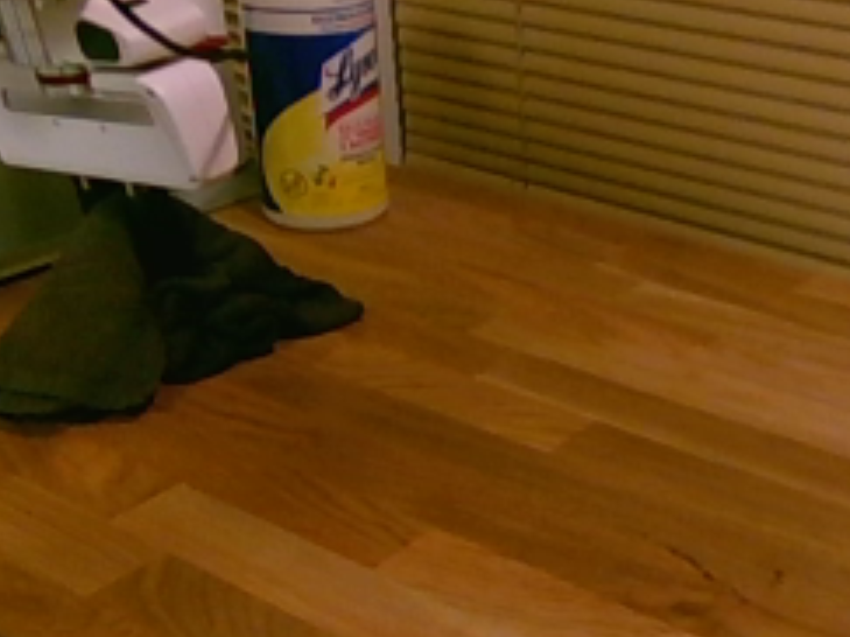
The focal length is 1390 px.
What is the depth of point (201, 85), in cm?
82.8
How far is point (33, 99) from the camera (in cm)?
88.8
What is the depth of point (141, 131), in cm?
84.1
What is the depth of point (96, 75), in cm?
82.2
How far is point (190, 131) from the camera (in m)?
0.823
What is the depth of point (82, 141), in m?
0.877
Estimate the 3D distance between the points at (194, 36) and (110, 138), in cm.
8.8
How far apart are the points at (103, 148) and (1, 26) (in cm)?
8.8
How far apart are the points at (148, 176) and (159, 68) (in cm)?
7.2
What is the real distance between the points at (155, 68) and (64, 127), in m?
0.105
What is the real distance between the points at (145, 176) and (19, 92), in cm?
11.5
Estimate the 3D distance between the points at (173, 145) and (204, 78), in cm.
4.4
